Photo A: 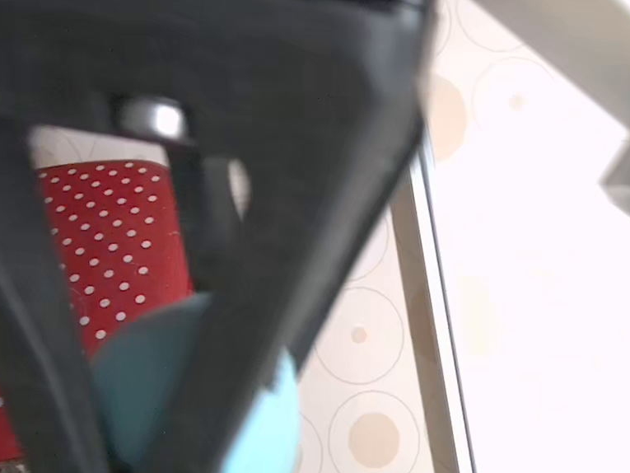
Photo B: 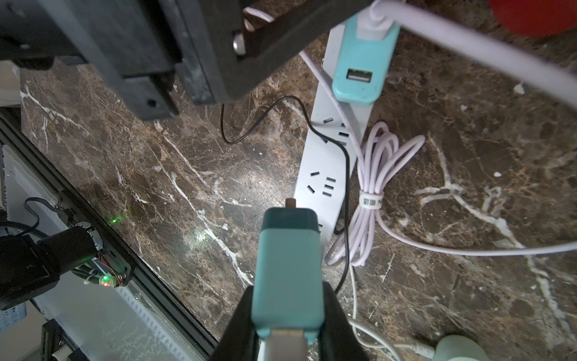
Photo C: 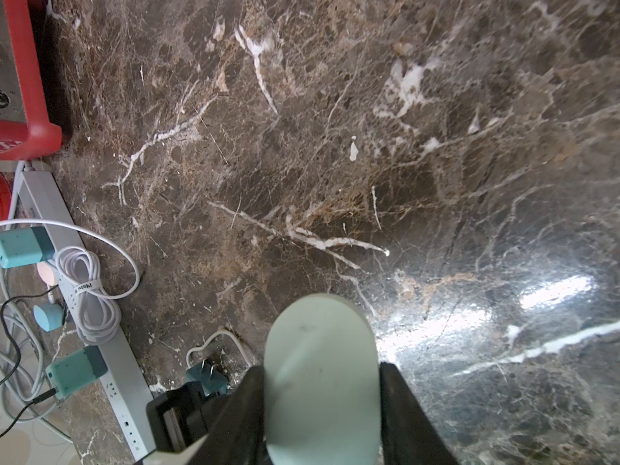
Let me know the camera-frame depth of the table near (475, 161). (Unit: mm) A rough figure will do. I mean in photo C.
140
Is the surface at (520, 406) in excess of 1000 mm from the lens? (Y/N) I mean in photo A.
N
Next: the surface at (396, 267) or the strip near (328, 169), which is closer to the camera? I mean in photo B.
strip near (328, 169)
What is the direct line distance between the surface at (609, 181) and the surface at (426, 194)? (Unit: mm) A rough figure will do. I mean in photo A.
523
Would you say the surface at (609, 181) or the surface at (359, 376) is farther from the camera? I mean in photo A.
surface at (359, 376)
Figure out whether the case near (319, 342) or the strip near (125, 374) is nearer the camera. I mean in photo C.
case
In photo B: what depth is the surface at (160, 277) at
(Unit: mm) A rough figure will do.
352
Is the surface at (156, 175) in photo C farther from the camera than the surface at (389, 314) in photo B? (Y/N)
Y
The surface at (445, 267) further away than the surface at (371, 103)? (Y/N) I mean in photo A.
Y
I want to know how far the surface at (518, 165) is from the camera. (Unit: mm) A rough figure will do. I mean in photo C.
131
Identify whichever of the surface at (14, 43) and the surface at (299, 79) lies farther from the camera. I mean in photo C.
surface at (14, 43)
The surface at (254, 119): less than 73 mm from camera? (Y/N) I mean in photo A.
Y
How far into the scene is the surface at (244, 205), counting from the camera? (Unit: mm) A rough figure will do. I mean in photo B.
245
